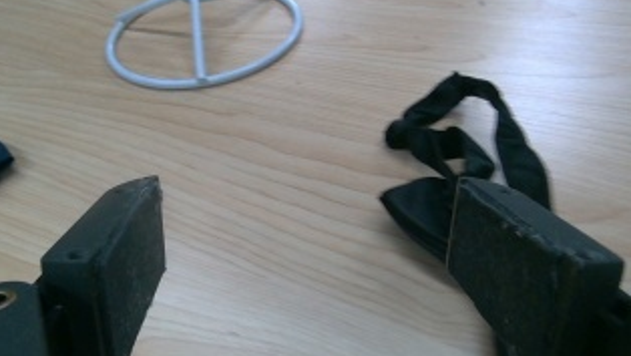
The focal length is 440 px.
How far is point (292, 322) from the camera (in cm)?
16.0
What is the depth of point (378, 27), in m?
0.29
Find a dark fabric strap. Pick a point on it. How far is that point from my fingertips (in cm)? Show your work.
Where the fingertips would meet: pixel (306, 208), depth ≈ 11.2 cm
Dark fabric strap: pixel (418, 200), depth ≈ 17.2 cm
Ahead = object depth − fingertip depth = 17.2 − 11.2 = 6.0 cm
Right of the fingertips ≈ 4.9 cm
Down from the fingertips ≈ 0.0 cm
Straight-line distance = √(ahead² + right² + down²) = √(6.0² + 4.9² + 0.0²) = 7.7 cm
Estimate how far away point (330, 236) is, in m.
0.18
